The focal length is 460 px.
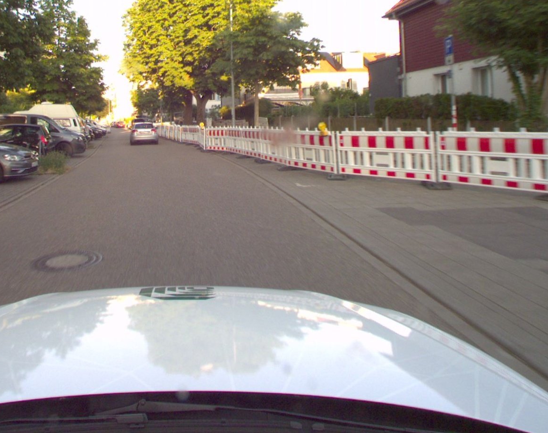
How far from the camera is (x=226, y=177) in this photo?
36.5 feet

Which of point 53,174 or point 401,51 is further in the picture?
point 401,51

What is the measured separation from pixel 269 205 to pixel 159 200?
6.15ft

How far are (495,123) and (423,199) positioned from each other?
7764 mm

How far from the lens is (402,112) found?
19507mm

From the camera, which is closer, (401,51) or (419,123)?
(419,123)

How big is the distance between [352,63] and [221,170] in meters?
44.9

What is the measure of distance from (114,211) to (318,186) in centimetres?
452

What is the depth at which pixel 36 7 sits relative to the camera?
478 inches

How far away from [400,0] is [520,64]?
1070cm

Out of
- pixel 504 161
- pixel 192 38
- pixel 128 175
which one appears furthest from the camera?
pixel 192 38

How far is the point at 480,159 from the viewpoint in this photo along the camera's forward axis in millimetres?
14548

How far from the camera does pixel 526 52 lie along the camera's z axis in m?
12.6

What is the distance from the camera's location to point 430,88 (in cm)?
2084

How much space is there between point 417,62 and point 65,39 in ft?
59.9

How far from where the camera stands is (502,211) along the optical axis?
7691 millimetres

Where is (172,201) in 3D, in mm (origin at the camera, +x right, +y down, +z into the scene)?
(-1772, -228, 7919)

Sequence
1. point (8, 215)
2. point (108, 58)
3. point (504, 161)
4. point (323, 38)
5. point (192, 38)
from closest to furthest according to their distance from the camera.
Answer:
1. point (8, 215)
2. point (504, 161)
3. point (323, 38)
4. point (108, 58)
5. point (192, 38)

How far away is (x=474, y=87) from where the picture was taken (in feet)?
59.6

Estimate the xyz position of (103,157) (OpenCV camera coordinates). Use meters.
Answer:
(-6.82, -2.18, 17.45)

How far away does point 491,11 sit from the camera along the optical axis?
43.5 feet

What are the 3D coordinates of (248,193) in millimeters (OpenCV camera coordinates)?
(-523, -425, 9023)

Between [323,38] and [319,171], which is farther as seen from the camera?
[323,38]
